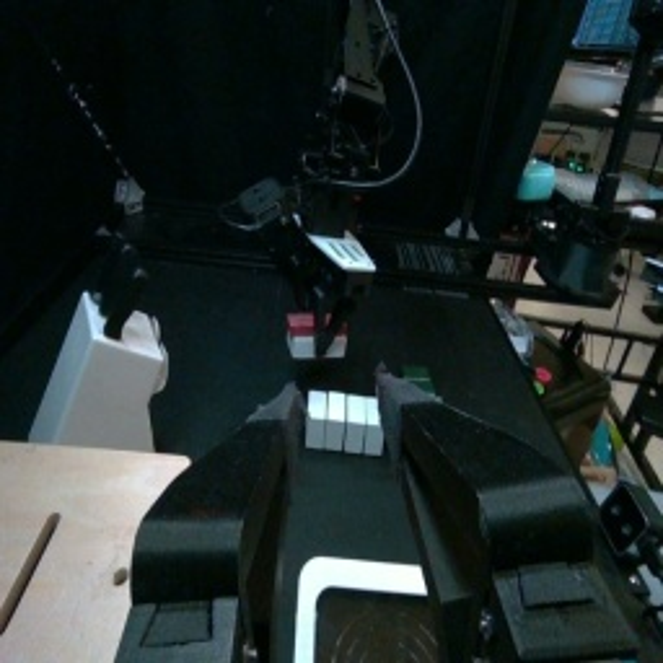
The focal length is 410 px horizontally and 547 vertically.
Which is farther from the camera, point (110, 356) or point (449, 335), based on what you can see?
point (449, 335)

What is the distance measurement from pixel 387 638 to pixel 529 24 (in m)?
0.77

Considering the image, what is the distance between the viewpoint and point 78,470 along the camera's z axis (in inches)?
10.48

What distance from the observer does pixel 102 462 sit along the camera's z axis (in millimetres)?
274

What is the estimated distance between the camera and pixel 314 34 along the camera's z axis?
2.438 feet

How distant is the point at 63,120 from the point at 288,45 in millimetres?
395

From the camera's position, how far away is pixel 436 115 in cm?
79.0

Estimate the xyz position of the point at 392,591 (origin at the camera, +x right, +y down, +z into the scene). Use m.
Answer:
(0.049, 0.157, 0.330)

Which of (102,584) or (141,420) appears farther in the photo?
(141,420)

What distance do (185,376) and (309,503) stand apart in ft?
0.70

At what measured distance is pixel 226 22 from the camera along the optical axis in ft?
2.43

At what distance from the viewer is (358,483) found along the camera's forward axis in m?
0.43

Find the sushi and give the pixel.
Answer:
[312, 335]

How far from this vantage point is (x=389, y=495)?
16.69 inches

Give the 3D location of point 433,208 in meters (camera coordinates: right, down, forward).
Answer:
(0.215, -0.202, 0.863)

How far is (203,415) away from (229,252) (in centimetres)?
32.6

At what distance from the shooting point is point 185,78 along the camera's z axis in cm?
78.0

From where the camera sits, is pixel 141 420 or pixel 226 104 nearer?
pixel 141 420
